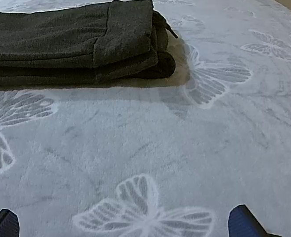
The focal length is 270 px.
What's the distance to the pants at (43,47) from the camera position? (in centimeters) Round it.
About 24 centimeters
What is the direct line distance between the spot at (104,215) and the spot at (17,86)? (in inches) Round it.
About 6 inches
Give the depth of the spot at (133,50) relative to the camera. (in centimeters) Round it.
About 23 centimeters
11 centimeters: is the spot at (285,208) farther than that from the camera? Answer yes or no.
Yes
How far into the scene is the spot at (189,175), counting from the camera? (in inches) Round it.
About 7 inches
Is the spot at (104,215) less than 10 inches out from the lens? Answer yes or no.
Yes
